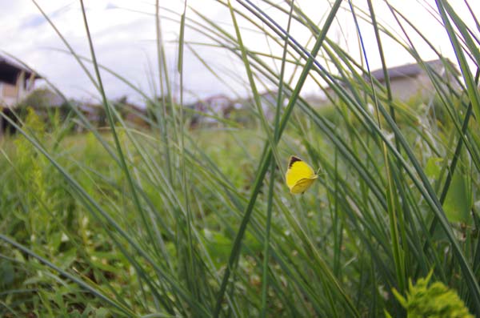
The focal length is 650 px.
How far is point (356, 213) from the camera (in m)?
0.582
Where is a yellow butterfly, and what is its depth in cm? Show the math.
Location: (299, 175)
Edges: (295, 156), (302, 192)
Size in pixels = sqrt((302 - 295)^2 + (192 - 156)^2) = 37 px
True size: about 2.7 cm
Depth = focal length * true size / size in pixels = 650 * 2.7 / 37 = 47.4 cm
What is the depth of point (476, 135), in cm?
54.9
